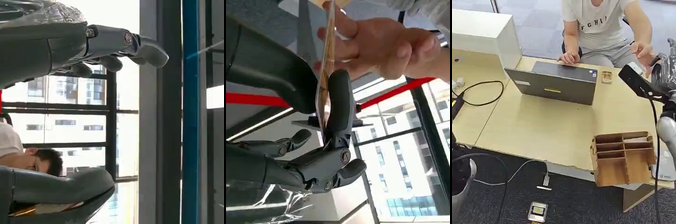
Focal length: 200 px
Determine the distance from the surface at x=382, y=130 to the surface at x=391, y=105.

0.49m.

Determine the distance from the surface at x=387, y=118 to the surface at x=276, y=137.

2.09m.

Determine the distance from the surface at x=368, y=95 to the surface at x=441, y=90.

1.30m.

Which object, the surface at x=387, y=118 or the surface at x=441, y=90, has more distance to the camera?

The surface at x=387, y=118.

